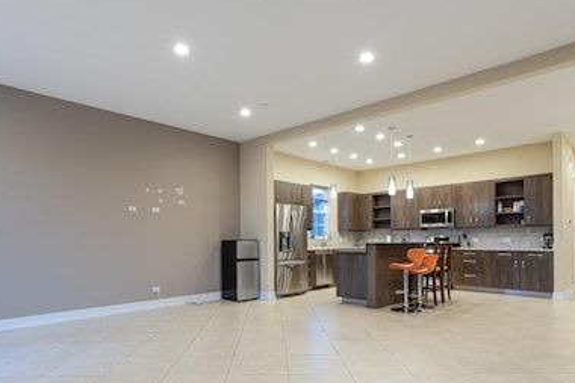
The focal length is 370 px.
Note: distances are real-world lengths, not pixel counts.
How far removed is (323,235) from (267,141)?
3268mm

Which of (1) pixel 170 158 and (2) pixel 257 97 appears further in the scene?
(1) pixel 170 158

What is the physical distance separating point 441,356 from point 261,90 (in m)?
3.95

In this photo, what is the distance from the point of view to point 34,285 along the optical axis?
4803 mm

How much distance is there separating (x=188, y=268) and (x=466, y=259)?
603 centimetres

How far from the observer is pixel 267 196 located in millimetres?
7128

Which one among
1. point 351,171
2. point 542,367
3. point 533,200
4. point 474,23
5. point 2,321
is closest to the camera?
point 542,367

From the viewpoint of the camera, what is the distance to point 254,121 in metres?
6.58

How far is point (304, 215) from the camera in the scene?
26.5 ft

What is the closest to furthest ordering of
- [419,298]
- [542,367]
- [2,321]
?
[542,367] → [2,321] → [419,298]

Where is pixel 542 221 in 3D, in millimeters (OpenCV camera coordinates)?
(5086, 663, 7424)

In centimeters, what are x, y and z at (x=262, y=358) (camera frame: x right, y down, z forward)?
(-25, 164, 338)

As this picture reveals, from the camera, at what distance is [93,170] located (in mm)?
5623

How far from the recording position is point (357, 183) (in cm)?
1080

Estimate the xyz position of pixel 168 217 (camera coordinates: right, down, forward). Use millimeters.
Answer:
(-2115, 499, 6456)

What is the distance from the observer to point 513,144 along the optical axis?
315 inches

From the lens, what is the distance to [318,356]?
3429 millimetres

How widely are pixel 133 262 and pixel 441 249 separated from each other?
5371 millimetres

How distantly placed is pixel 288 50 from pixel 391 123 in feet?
9.64

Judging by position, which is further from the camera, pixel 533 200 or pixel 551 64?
pixel 533 200

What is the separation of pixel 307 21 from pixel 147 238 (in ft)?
13.9

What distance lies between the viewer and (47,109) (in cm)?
532
